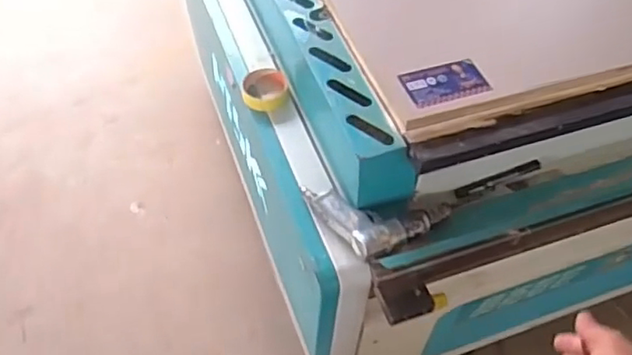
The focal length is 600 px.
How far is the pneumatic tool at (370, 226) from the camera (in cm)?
88.3
